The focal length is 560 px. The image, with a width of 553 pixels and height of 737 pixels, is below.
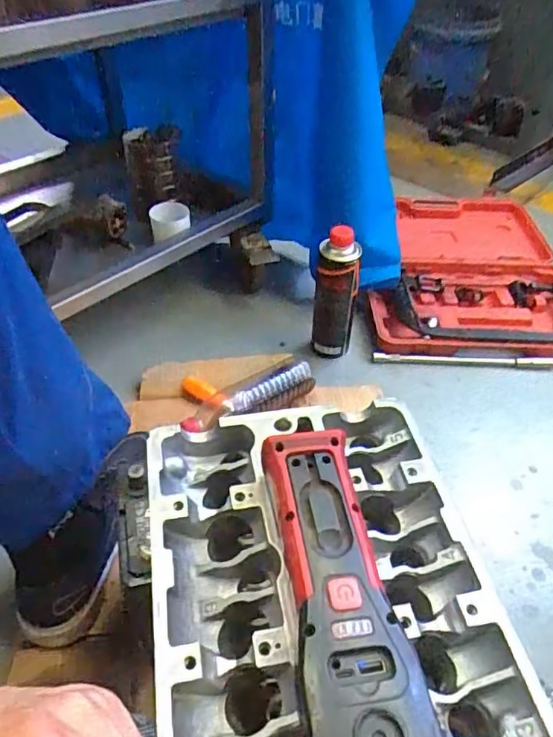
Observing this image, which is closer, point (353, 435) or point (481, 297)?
point (353, 435)

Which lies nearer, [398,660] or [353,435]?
[398,660]

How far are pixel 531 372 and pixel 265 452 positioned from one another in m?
0.747

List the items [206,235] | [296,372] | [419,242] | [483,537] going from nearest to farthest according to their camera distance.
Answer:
[483,537] → [296,372] → [206,235] → [419,242]

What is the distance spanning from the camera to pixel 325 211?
1.126m

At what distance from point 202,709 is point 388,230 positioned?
931 mm

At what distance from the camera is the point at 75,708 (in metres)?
0.193

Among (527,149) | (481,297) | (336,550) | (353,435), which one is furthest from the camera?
(527,149)

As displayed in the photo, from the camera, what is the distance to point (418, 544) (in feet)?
1.198

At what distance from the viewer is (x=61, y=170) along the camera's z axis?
1132 mm

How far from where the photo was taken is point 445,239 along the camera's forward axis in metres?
1.279

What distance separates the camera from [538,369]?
948mm

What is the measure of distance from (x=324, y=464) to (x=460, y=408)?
606 mm

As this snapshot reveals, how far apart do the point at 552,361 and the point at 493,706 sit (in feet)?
2.522

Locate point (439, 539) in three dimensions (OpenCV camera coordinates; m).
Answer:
(0.105, 0.110, 0.361)

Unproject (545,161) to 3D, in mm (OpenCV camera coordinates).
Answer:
(822, -633, 1693)

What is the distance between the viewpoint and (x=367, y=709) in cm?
24.7

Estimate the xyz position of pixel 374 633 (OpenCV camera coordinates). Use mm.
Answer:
(47, 128, 271)

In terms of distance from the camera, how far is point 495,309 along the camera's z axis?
1.046 metres

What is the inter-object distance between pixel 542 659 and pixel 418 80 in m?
2.057

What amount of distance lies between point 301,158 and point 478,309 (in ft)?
1.444

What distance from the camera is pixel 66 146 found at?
3.494ft

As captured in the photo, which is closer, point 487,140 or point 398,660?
point 398,660
